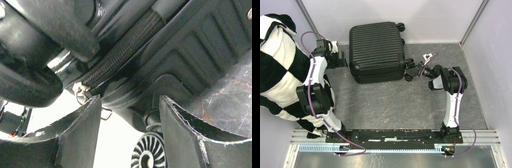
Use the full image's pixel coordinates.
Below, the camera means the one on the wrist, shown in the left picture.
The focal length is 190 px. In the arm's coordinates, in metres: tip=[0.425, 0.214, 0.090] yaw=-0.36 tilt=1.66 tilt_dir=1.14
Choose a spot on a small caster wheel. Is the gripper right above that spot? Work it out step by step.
Small caster wheel: pixel (148, 159)
Spot straight below the gripper: (129, 98)
Gap right in the image ≈ -0.015 m (measured in the arm's xy plane; from this camera angle, the point appears right of the landing spot)
Gap up in the image ≈ -0.031 m
Image right, in the arm's axes = (cos(yaw), sin(yaw)) = (cos(-0.36), sin(-0.36)) = (0.936, -0.352)
Image up, in the arm's axes = (-sin(yaw), cos(yaw)) = (0.352, 0.936)
Move = gap right × image right + gap up × image up = -0.015 × (0.936, -0.352) + (-0.031) × (0.352, 0.936) = (-0.025, -0.024) m
Target = tip + move = (0.425, 0.214) + (-0.025, -0.024) = (0.400, 0.190) m
Length of the move = √((-0.025)² + (-0.024)²) = 0.035 m
Lined up (within 0.02 m)? 0.035 ≥ 0.02, so no
